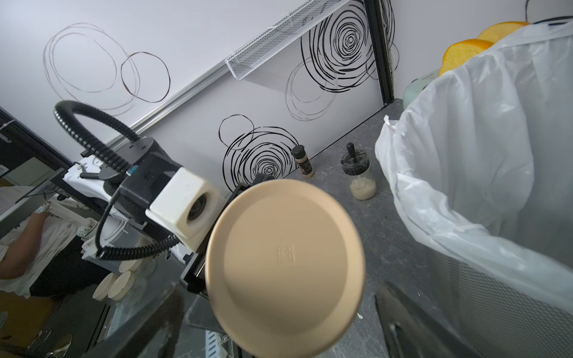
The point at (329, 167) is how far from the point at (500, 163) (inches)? Close to 17.2 in.
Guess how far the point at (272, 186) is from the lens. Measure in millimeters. I'd estimate 112 mm.
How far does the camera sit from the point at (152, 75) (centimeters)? 55.3 cm.
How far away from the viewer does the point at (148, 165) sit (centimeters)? Around 12.2 cm.
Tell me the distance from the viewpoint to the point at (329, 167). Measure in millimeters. 665 mm or so.
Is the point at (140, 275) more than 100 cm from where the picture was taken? no
